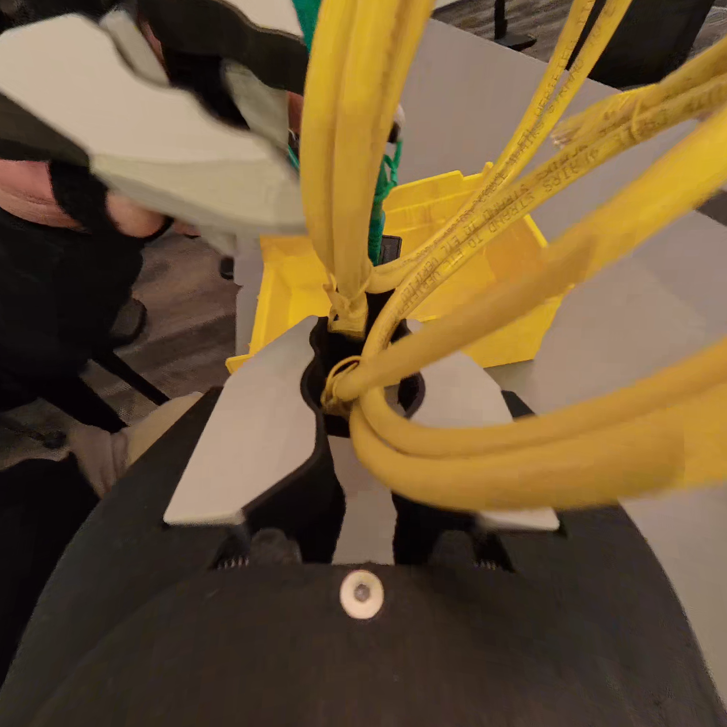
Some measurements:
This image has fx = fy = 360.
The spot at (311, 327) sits 11.5cm from the camera.
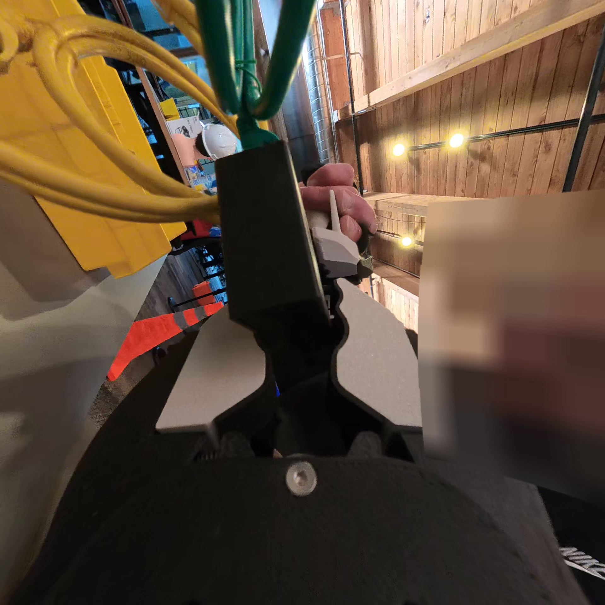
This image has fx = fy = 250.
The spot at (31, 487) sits 15.8cm from the camera.
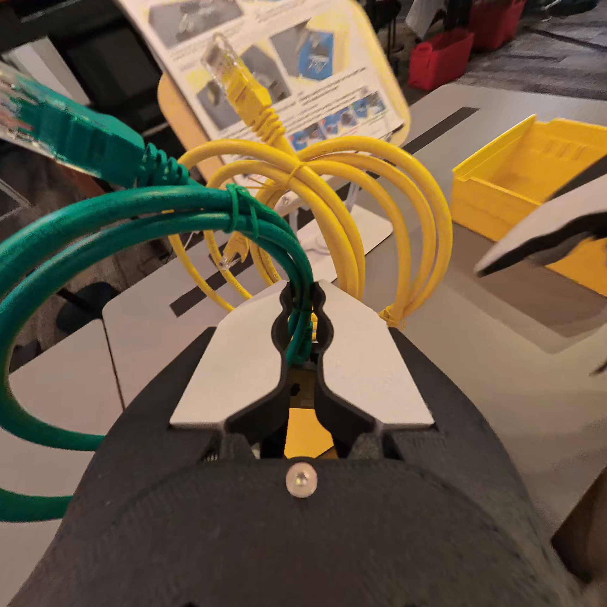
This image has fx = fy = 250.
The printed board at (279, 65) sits 36.6cm from the camera.
